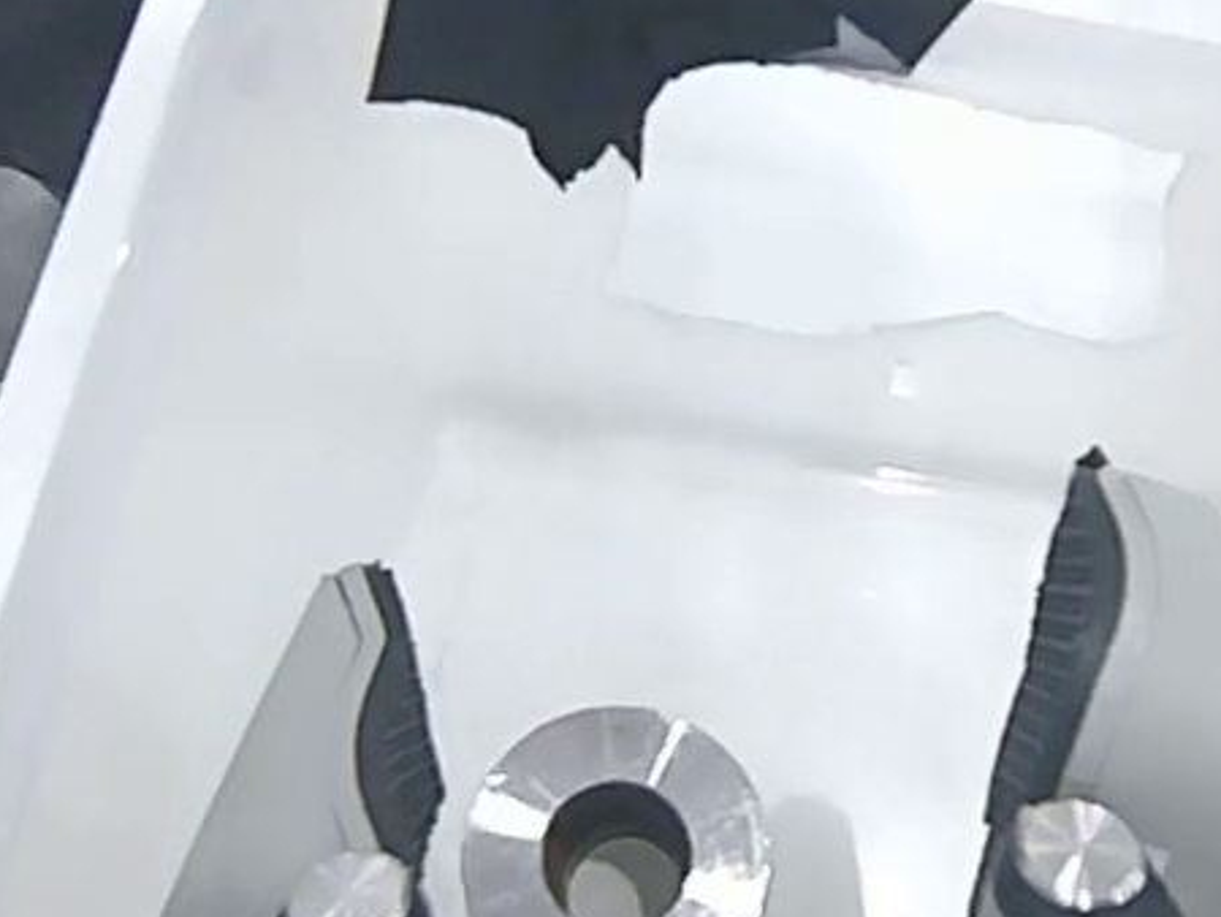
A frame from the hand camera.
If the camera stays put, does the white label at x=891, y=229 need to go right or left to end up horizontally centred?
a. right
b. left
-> b.
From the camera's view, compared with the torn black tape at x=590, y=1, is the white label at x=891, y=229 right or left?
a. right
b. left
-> a.
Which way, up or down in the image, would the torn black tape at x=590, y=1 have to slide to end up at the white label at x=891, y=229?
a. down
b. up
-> a.
